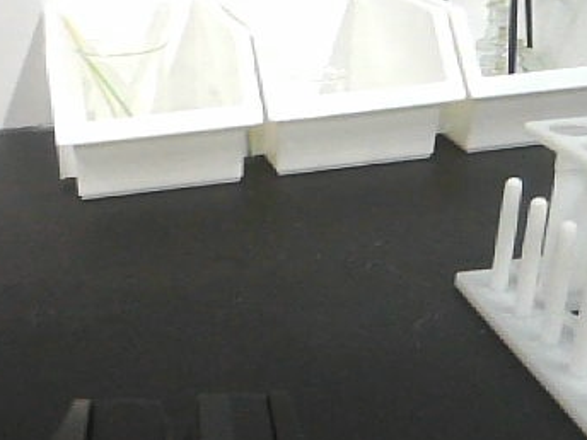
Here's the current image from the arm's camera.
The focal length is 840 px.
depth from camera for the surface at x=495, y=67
0.761 m.
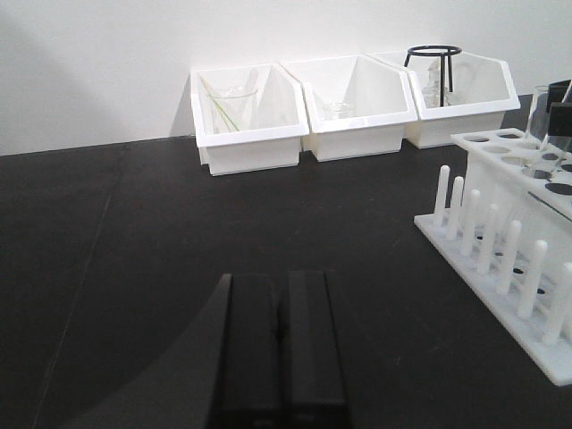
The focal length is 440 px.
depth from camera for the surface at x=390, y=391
0.074 m.
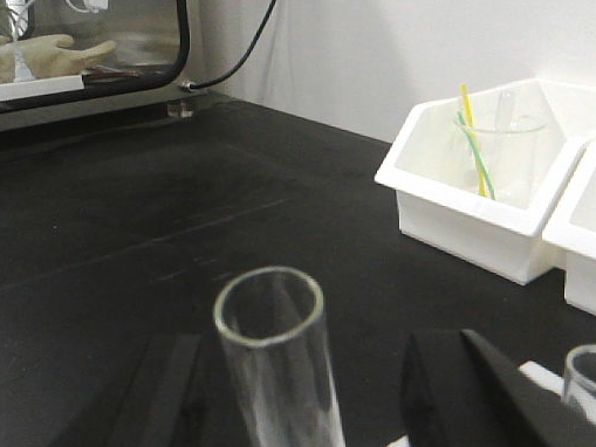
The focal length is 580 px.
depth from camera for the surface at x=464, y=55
0.704 m.
